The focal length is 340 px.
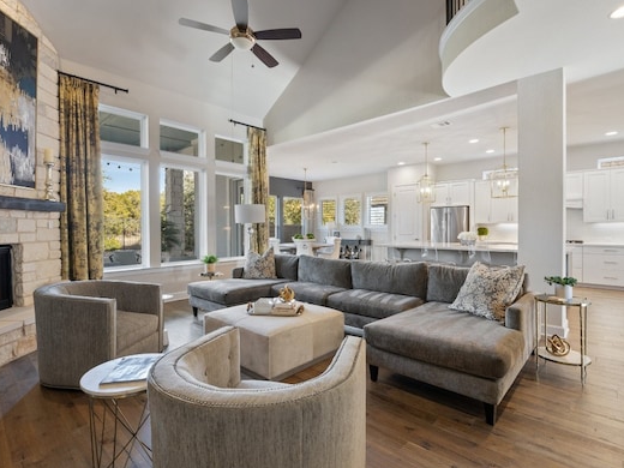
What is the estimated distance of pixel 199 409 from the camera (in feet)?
3.16

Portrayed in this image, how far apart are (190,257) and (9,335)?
3270mm

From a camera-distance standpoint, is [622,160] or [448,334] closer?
[448,334]

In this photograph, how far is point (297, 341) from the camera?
276 cm

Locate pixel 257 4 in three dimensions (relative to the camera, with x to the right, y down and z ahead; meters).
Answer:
(-0.80, -3.34, 4.88)

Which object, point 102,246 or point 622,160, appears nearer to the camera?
point 102,246

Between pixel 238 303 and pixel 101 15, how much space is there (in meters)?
4.07

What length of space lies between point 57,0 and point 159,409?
198 inches

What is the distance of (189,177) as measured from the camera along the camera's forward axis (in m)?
6.17

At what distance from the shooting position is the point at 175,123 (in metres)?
5.81

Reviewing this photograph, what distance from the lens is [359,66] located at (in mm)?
5330

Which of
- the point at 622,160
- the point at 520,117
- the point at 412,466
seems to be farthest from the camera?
the point at 622,160

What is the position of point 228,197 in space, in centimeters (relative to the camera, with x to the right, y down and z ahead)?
(-177, -77, 704)

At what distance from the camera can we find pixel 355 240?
1081 centimetres

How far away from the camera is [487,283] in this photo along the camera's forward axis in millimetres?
2876

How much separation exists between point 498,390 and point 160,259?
5.13 metres

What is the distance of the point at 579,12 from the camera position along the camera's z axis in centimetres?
266

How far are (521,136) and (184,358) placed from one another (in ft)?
13.7

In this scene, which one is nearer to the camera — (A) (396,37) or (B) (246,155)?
(A) (396,37)

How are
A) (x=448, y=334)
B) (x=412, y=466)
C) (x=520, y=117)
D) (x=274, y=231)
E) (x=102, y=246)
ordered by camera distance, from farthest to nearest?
(x=274, y=231)
(x=102, y=246)
(x=520, y=117)
(x=448, y=334)
(x=412, y=466)

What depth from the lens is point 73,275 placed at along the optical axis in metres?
4.34

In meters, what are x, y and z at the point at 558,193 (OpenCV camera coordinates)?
(2.61, -0.43, 3.63)

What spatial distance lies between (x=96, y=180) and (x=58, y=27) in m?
1.89
